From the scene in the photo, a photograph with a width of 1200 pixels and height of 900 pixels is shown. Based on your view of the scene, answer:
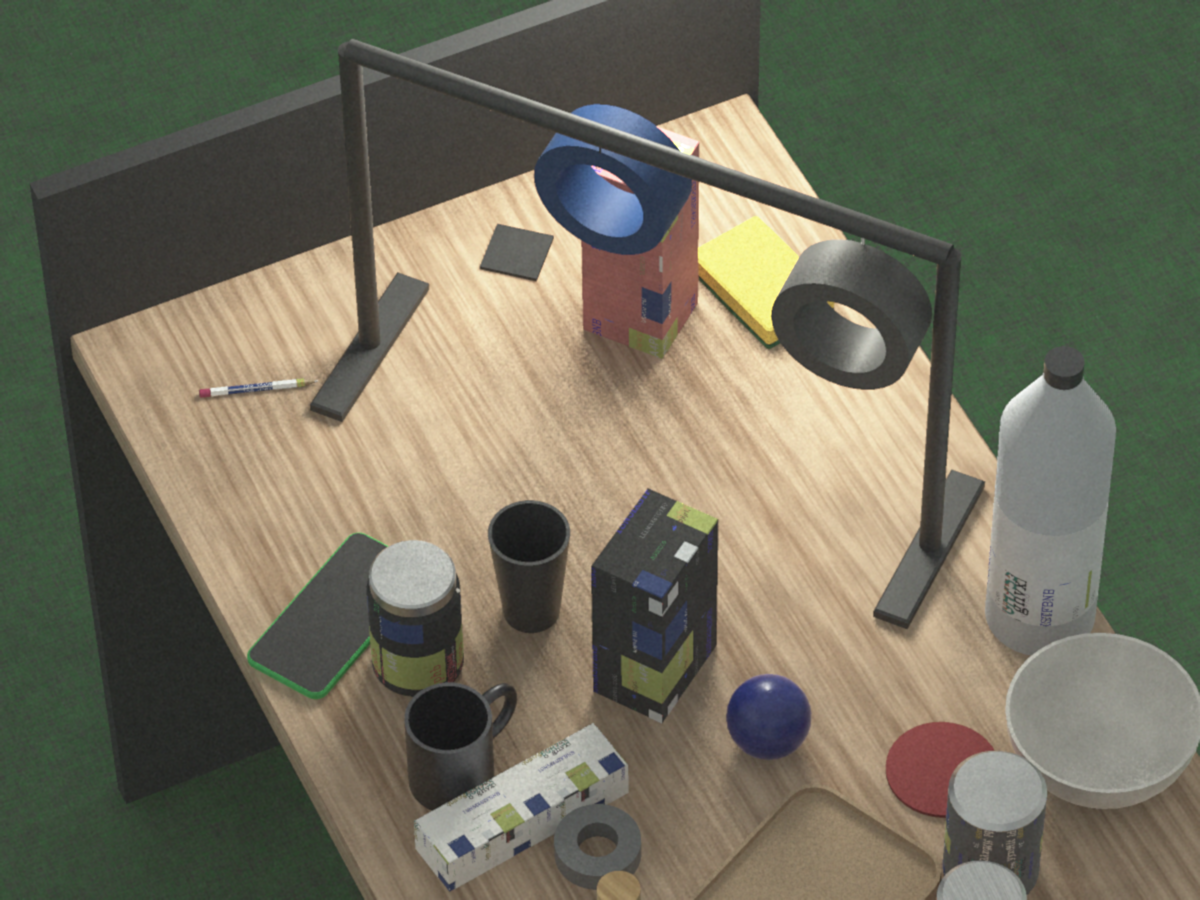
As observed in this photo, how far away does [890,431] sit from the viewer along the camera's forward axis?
4096 millimetres

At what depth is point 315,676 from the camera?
3934 mm

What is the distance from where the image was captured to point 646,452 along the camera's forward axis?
4084 mm

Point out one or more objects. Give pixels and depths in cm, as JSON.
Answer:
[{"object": "sponge", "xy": [748, 274], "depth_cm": 417.1}, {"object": "jar", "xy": [414, 617], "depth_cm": 385.0}]

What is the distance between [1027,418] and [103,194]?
80.6 centimetres

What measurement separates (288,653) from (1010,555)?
0.577 meters

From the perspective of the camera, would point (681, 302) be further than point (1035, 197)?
No

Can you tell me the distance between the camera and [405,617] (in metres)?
3.850

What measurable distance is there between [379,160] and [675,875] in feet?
2.353

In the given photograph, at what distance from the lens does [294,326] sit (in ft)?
13.694

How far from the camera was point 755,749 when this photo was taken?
3.853 metres

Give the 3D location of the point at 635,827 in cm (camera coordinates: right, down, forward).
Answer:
(2.7, 29.0, 382.6)

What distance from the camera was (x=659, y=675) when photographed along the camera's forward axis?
386.3cm

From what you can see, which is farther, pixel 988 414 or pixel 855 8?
pixel 855 8

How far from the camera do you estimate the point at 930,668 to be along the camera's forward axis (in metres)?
3.943

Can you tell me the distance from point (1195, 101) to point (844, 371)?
152.9 cm

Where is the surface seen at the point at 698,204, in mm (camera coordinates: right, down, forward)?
(81, -201, 4087)

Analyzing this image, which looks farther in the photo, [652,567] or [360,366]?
[360,366]
